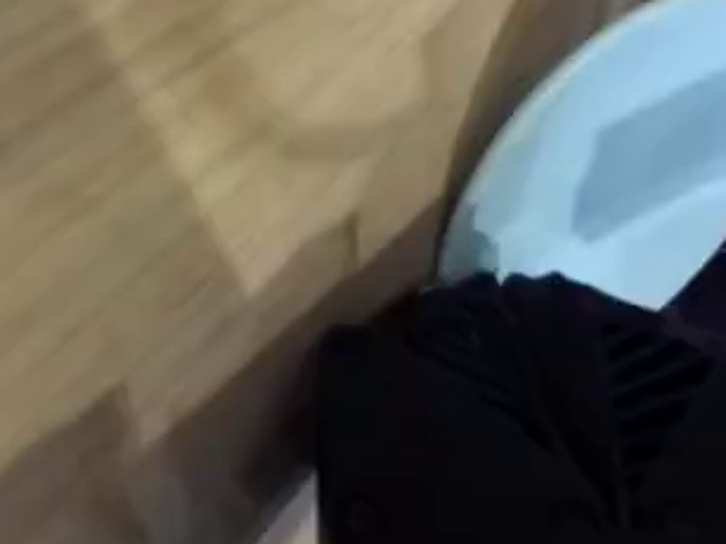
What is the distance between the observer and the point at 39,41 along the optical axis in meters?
0.078

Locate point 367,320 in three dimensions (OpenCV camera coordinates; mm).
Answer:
(1, 9, 159)

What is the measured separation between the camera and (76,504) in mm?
108

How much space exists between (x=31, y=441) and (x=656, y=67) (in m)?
0.149

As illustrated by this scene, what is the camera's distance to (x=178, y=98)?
9.9 centimetres

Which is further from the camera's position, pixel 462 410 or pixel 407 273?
pixel 407 273

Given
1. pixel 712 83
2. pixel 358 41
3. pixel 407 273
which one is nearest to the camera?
pixel 358 41

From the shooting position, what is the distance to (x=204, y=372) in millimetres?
125

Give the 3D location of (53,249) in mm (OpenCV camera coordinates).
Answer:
(-33, -2, 89)

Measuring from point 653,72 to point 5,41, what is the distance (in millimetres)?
149

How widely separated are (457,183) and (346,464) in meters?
0.064

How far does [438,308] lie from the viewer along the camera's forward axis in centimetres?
17.4

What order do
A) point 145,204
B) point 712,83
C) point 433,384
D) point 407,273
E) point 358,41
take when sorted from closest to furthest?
point 145,204
point 358,41
point 433,384
point 407,273
point 712,83

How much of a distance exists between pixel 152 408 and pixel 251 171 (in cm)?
3.5

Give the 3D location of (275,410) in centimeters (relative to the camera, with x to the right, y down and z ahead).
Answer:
(-1.5, 2.4, 14.9)

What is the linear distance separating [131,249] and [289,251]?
3.8cm

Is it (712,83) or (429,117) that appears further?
(712,83)

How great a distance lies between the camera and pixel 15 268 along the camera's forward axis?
85 mm

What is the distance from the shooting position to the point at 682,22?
18.1cm

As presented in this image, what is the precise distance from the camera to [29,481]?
0.323 feet

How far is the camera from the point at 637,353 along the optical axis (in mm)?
170
